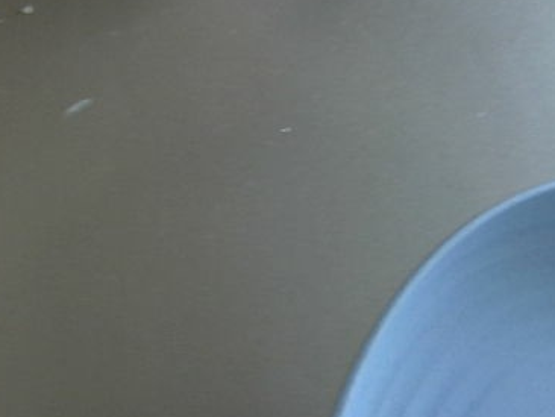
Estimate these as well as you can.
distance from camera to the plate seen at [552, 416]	19.8 centimetres
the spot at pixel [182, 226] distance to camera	23.5 centimetres
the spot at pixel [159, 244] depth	23.0 centimetres
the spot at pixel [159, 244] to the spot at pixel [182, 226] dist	1.0 centimetres
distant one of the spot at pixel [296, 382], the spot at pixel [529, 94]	the spot at pixel [529, 94]
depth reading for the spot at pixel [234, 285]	23.8 centimetres
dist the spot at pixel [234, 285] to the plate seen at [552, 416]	10.5 centimetres
